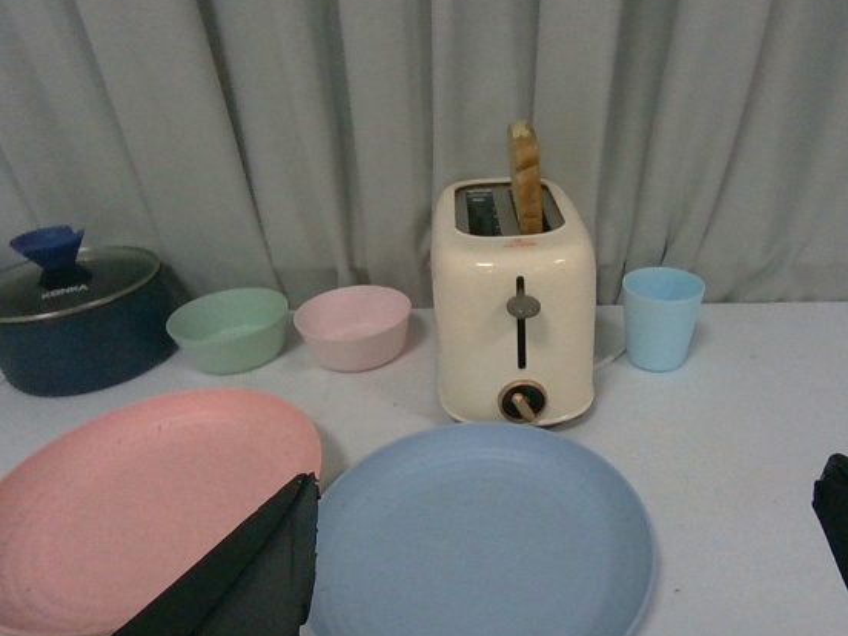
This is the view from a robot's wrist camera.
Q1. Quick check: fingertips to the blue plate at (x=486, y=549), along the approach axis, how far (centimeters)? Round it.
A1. 21 cm

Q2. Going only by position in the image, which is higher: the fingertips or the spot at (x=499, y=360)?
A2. the spot at (x=499, y=360)

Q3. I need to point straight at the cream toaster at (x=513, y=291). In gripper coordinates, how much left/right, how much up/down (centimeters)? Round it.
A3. right 1 cm / down 12 cm

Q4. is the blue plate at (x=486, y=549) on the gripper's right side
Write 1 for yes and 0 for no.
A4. 0

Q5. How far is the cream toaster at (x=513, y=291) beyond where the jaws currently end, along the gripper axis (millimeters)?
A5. 332 mm

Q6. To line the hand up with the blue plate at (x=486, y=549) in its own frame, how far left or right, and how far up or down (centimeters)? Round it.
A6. left 1 cm / down 26 cm

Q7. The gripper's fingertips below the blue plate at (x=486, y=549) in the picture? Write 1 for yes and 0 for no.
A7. 0

